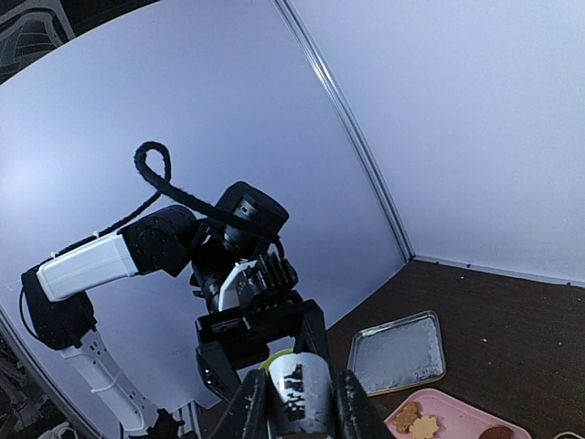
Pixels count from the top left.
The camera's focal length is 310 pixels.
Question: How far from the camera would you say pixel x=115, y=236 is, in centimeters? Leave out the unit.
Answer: 29.6

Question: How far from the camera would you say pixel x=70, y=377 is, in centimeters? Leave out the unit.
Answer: 53.4

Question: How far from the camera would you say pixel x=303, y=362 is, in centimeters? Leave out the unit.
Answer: 8.5

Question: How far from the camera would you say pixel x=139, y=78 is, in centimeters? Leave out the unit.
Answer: 59.8

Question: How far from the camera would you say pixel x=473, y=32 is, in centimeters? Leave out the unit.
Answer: 39.5

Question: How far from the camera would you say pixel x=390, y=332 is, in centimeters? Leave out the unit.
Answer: 59.9

